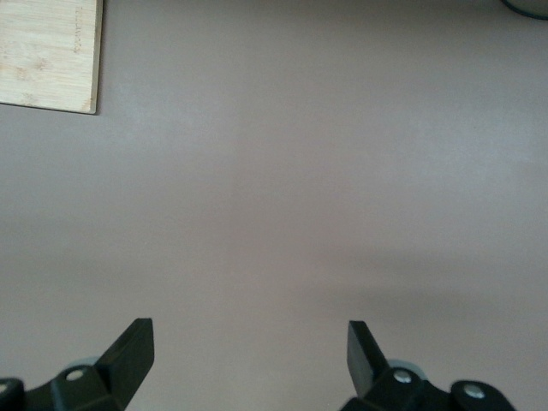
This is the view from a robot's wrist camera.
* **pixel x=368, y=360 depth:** 0.115m
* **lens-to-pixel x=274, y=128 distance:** 0.534m
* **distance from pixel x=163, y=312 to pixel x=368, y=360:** 0.524m
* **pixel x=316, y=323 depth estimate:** 0.570m
